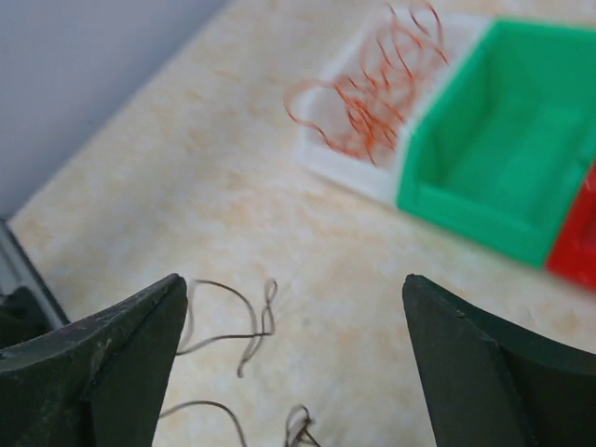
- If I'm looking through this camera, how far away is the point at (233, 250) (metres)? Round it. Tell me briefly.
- From the lens, the point at (233, 250) is about 0.43 m away.
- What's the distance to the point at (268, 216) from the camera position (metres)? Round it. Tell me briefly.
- The point at (268, 216) is at a depth of 0.43 m.
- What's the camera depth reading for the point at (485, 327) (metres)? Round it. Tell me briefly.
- From the viewpoint of this photo, the point at (485, 327) is 0.09 m away.
